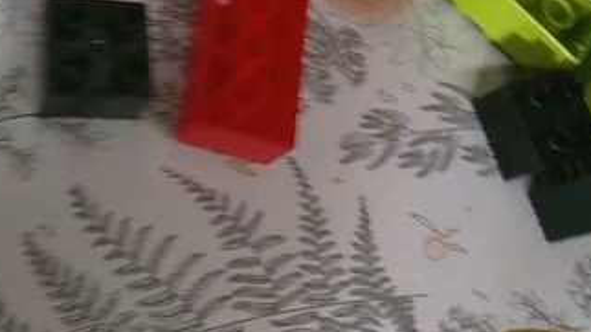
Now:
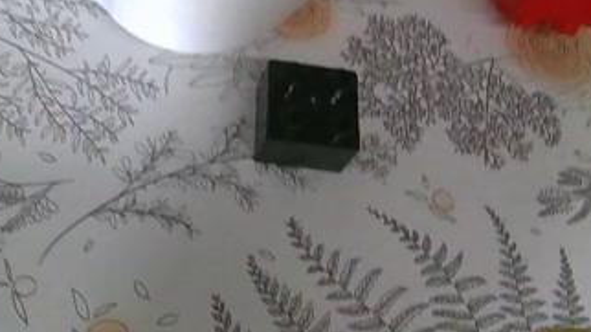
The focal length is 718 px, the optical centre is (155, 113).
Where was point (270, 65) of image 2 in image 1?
[51, 3]
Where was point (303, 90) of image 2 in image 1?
[89, 33]
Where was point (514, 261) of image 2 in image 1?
[314, 214]
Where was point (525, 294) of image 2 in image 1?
[324, 249]
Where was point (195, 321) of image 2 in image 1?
out of view
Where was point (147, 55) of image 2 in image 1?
out of view
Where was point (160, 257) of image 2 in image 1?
out of view
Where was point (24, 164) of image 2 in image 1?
out of view
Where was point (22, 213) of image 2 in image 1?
out of view
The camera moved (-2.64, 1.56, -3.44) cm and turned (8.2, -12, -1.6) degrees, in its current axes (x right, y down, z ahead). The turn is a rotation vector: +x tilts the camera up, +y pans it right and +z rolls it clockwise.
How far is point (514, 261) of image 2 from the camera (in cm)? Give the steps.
In image 1: (314, 214)
Lens distortion: small
With the camera's turn undone = (314, 214) rotated by (-8.2, 12, 1.6) degrees = (486, 341)
Shift in y = 341 - 261 = 80 px
Pixels from centre = 341 - 113 = 228 px
Depth = (focal length * move down - pixels from centre * move ahead) / shift = (718 * 1.56 - 228 * (-3.44)) / 80 = (1120.08 - (-784.32)) / 80 = 1904.4 / 80 = 23.8 cm
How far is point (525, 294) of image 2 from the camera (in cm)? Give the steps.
In image 1: (324, 249)
Lens distortion: small
With the camera's turn undone = (324, 249) rotated by (-8.2, 12, 1.6) degrees = (499, 382)
Shift in y = 382 - 294 = 88 px
Pixels from centre = 382 - 113 = 269 px
Depth = (focal length * move down - pixels from centre * move ahead) / shift = (718 * 1.56 - 269 * (-3.44)) / 88 = (1120.08 - (-925.36)) / 88 = 2045.44 / 88 = 23.2 cm
